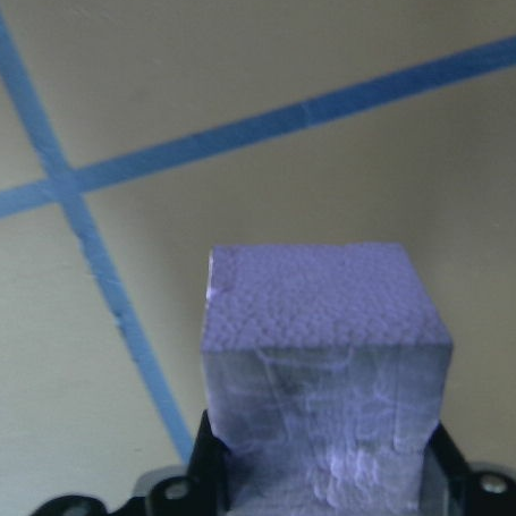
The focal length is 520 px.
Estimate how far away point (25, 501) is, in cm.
26.7
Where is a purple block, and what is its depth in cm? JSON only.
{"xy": [326, 343], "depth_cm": 12.1}
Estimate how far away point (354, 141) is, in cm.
20.1
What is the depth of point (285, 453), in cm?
13.0
